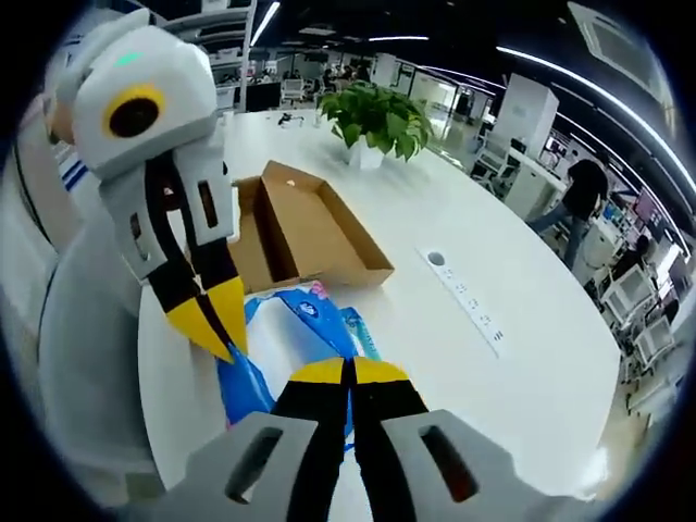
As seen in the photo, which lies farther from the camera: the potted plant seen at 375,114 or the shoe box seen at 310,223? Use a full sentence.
Seen from the camera, of the potted plant seen at 375,114 and the shoe box seen at 310,223 the further one is the potted plant.
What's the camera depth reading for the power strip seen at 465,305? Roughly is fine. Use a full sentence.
The estimated depth of the power strip seen at 465,305 from the camera is 391 mm.
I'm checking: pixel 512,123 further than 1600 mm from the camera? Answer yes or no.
Yes
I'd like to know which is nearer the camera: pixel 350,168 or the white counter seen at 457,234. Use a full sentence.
Looking at pixel 350,168 and the white counter seen at 457,234, what sits nearer the lens is the white counter seen at 457,234.
